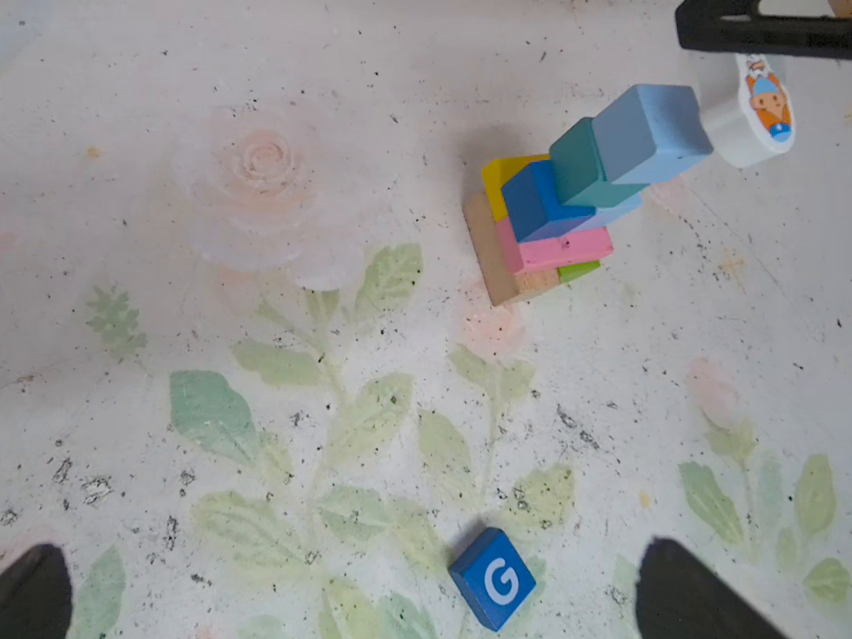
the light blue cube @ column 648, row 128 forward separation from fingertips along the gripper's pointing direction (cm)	17
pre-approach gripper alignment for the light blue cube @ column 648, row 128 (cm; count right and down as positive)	(12, -2)
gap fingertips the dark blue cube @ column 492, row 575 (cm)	22
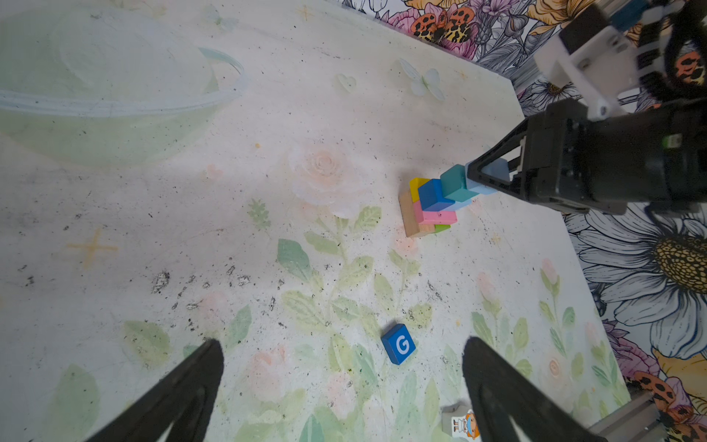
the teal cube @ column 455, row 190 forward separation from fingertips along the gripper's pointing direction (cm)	20
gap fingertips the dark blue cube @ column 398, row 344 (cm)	22
